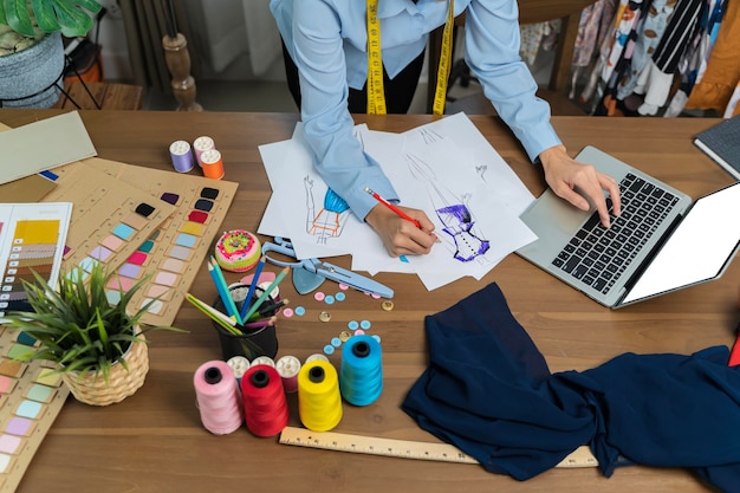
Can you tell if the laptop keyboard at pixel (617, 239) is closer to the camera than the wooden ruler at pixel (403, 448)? no
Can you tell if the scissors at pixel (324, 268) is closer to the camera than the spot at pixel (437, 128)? yes
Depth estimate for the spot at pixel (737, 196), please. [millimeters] The depth is 1153 millimeters.
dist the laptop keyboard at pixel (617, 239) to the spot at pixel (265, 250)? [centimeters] Just about 40.4 centimeters.
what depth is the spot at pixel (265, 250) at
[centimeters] 114.6 centimeters.
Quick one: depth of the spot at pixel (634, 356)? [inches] The spot at pixel (634, 356) sits about 41.6 inches away.
